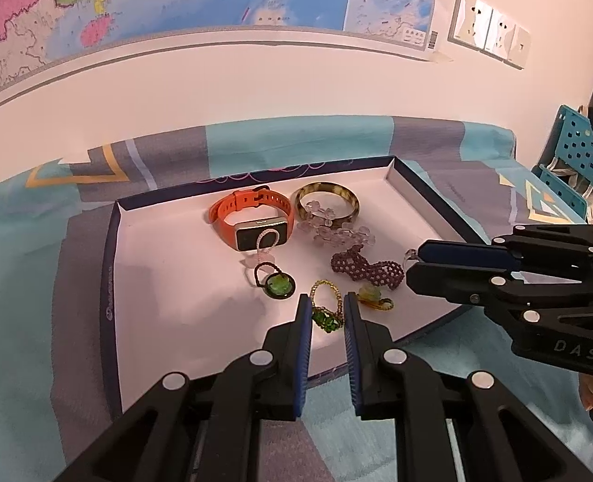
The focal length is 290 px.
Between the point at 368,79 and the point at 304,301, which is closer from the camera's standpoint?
the point at 304,301

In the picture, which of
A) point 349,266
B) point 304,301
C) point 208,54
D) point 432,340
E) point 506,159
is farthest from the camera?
point 506,159

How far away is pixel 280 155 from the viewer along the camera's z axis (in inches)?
13.11

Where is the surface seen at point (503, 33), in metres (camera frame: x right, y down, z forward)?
(0.349, -0.362, 0.301)

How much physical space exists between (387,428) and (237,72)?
1.125 feet

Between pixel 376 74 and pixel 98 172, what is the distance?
0.363m

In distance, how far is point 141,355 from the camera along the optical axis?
0.158 m

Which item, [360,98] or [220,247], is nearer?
[220,247]

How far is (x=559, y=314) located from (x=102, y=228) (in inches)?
12.94

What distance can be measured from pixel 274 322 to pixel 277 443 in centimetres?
8.1

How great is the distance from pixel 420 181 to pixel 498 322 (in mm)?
211

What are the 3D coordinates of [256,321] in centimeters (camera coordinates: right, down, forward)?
(-2.8, 5.4, 18.7)

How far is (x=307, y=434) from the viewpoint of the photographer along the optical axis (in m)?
0.138

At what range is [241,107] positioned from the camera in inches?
11.75

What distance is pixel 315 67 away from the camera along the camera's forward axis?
29.3 cm

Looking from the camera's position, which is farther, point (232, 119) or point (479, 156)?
point (479, 156)

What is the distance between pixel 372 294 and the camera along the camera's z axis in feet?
0.643

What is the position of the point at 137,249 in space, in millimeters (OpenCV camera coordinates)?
(-136, 8, 218)

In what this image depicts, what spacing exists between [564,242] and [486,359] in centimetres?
10.7

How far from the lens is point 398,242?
25.0 cm

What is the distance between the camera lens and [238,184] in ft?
0.848

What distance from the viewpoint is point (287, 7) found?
0.754 ft

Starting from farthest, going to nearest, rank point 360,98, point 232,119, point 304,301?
point 360,98
point 232,119
point 304,301
